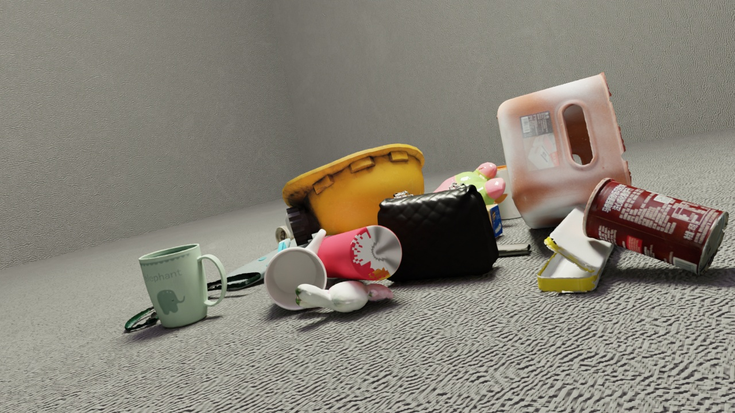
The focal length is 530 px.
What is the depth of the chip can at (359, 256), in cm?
73.4
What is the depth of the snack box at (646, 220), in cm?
56.4
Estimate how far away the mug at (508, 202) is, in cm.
109.8
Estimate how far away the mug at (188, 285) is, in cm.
74.6
